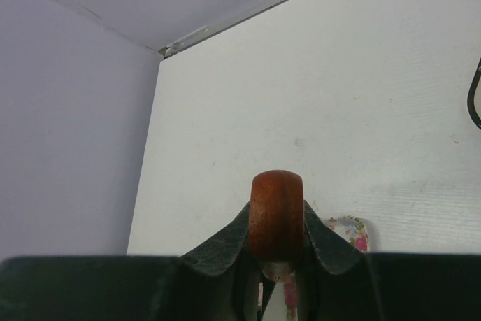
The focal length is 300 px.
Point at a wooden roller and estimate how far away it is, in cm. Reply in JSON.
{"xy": [277, 226], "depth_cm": 8.9}
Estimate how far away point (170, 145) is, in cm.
68.1
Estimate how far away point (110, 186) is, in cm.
74.1
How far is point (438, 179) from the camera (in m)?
0.318
